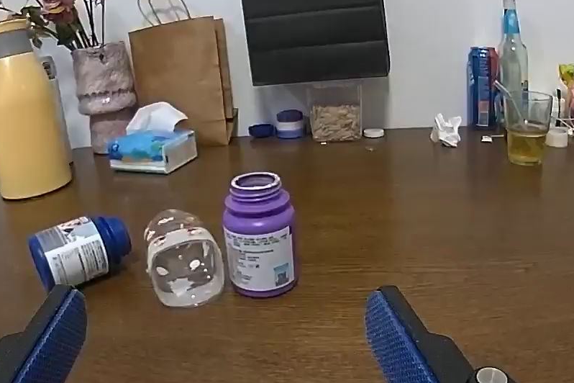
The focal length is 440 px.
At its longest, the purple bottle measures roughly 10.9 centimetres.
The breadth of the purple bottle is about 5.8 centimetres.
